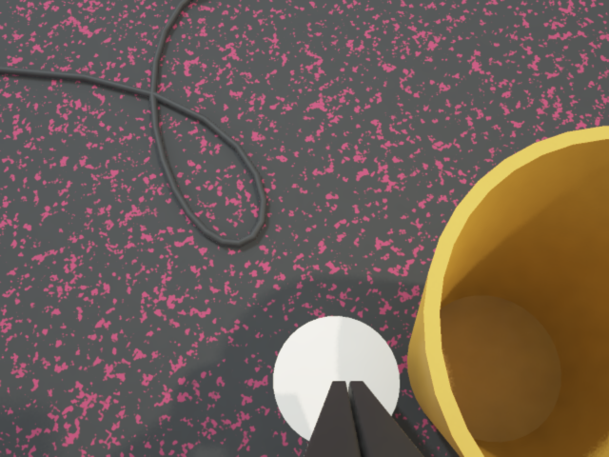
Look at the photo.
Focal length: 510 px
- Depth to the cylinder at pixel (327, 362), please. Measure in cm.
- 12.3 cm
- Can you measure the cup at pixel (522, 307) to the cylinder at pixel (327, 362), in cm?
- 11.4 cm
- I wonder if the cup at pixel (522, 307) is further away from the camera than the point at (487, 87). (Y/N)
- N
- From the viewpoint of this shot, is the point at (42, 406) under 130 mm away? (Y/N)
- N
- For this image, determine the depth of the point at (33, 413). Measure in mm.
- 203 mm
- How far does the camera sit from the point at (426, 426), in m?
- 0.194 m
